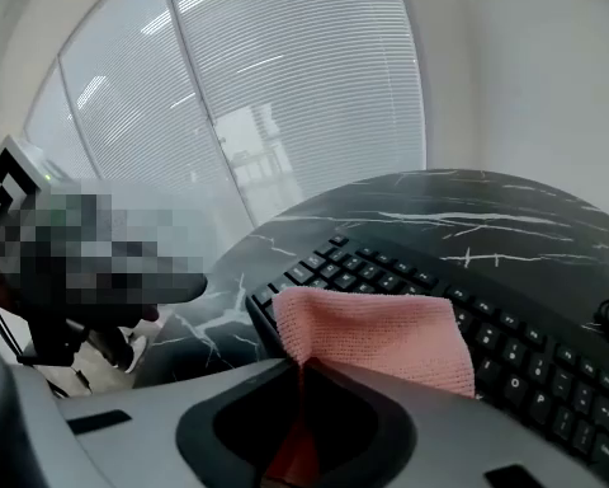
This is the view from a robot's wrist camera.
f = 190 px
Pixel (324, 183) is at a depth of 106.9 cm.
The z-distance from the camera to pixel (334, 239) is 20.7 cm.
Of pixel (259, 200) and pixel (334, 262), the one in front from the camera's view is pixel (334, 262).
